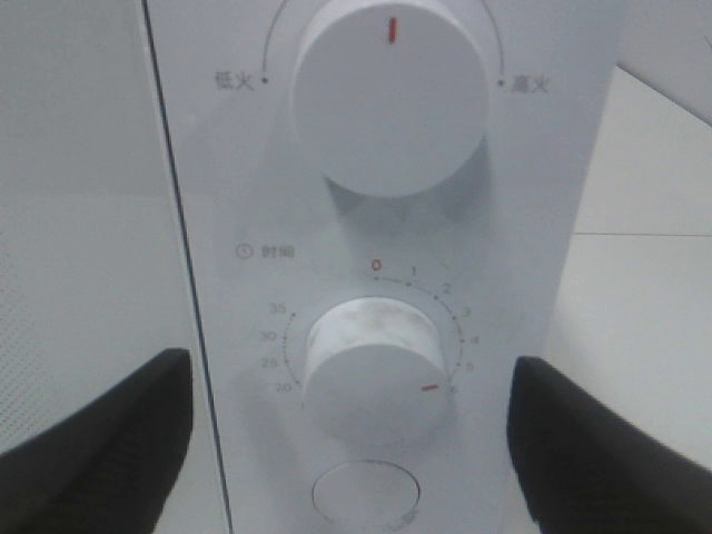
Query: alignment move for the round button at (367,494)?
Result: right: 0.2 inches / down: 2.7 inches
Query: How far is the round button at (367,494) in front of your fingers, counting only the gripper's forward direction?
Result: 1.6 inches
